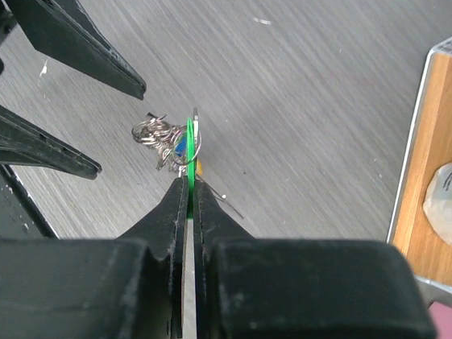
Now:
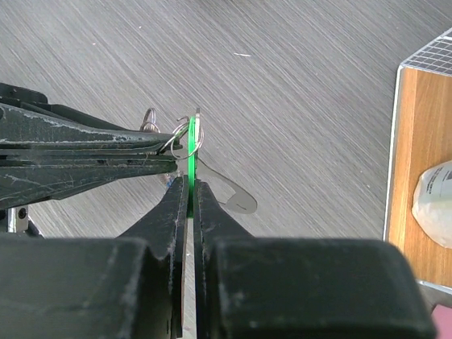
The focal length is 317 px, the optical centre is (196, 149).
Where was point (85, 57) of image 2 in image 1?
[89, 7]
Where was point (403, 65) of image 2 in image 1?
[434, 50]
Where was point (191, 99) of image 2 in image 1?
[202, 65]
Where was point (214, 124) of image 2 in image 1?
[225, 95]
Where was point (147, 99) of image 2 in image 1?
[154, 61]
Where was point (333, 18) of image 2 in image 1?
out of view
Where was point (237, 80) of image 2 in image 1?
[254, 49]
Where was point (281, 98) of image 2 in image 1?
[300, 74]
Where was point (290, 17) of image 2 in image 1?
out of view
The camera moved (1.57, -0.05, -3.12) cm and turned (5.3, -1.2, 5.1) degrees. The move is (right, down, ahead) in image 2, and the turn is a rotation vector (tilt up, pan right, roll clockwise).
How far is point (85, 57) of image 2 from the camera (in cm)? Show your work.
In image 1: (89, 7)
Lens distortion: small
With the camera's turn undone = (89, 7) rotated by (-5.3, 1.2, -5.1) degrees = (89, 51)
Parallax in y = 51 - 57 = -6 px, too small to triangulate
Depth ≈ 46.1 cm
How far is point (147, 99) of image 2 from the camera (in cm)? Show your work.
In image 1: (154, 61)
Lens distortion: small
With the camera's turn undone = (154, 61) rotated by (-5.3, 1.2, -5.1) degrees = (155, 96)
Parallax in x = 155 - 147 = 8 px, too small to triangulate
Depth ≈ 44.8 cm
